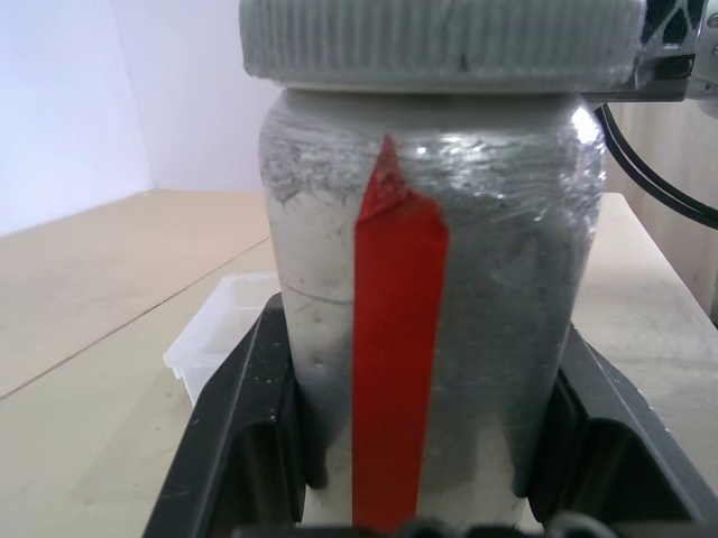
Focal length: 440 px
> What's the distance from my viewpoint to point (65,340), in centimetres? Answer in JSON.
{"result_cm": 31.2}
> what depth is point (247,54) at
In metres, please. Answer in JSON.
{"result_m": 0.062}
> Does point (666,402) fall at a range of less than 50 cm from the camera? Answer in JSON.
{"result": true}
